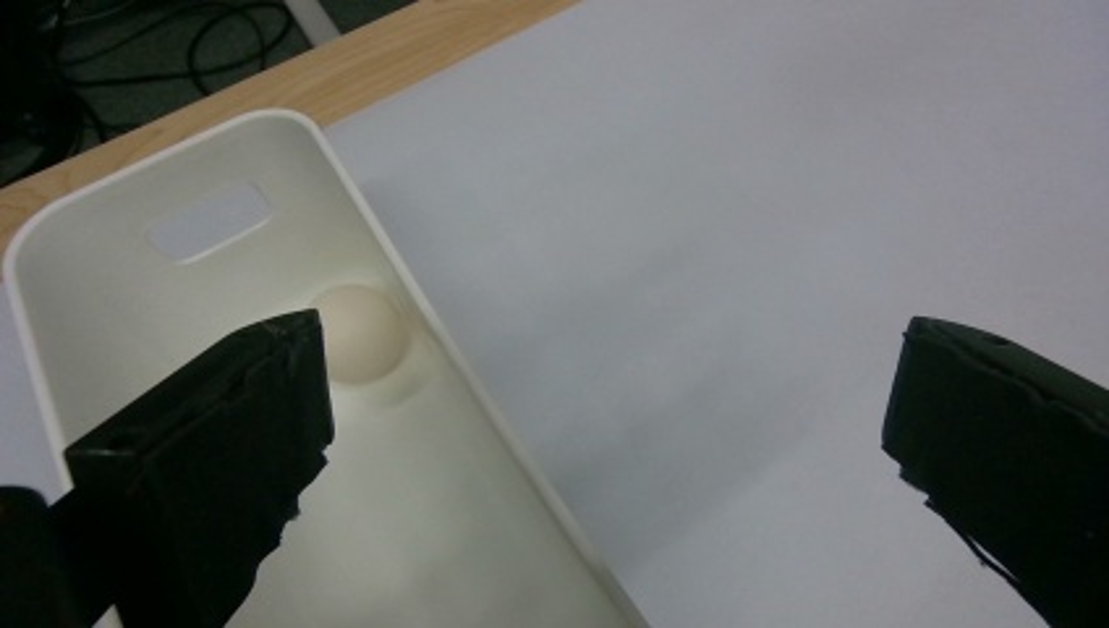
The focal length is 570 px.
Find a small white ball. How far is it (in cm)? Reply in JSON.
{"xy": [375, 349], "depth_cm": 23.2}
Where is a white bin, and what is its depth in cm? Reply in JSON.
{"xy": [234, 260], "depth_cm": 22.0}
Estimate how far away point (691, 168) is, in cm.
28.8
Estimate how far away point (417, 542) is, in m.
0.211
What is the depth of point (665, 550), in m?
0.205
